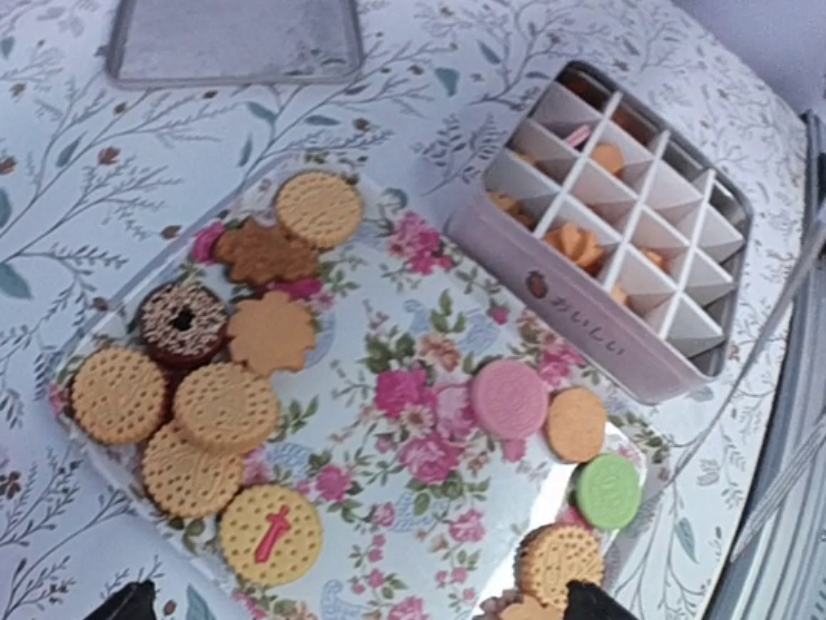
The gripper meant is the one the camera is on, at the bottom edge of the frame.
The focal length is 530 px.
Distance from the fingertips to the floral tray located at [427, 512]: 6.5 in.
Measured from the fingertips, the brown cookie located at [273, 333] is 6.9 in away.
